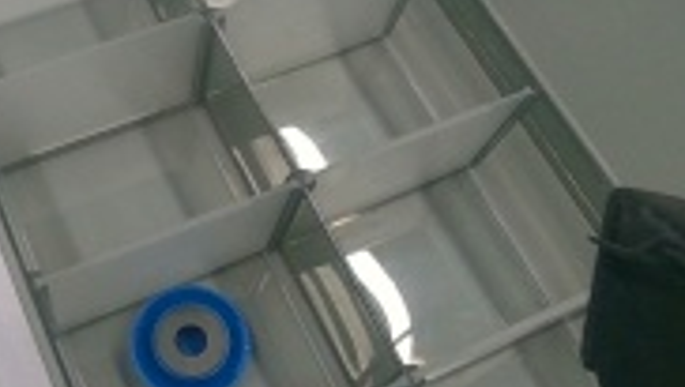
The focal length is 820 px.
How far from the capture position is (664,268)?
9.0 centimetres

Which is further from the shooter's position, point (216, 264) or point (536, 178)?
point (536, 178)

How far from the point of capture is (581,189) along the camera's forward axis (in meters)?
0.210

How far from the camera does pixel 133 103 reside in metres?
0.212

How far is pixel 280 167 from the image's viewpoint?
0.631 ft

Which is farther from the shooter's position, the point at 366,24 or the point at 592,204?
the point at 366,24

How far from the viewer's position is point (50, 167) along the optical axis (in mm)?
212

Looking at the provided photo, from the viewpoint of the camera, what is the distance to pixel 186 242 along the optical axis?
0.181 meters

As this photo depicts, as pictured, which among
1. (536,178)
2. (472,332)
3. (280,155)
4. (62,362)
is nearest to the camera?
(62,362)

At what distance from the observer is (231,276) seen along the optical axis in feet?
0.696

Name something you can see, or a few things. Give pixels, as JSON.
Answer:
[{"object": "small blue ring", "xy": [190, 343]}]

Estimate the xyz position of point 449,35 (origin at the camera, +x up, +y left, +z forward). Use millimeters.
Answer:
(48, -31, 260)

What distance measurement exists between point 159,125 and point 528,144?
0.105m

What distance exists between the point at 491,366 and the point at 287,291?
55 mm

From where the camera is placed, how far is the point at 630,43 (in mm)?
269

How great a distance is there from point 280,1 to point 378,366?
0.301 feet

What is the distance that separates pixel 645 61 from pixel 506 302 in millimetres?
91

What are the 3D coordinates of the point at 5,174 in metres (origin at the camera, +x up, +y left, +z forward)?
(0.005, 0.090, 0.208)
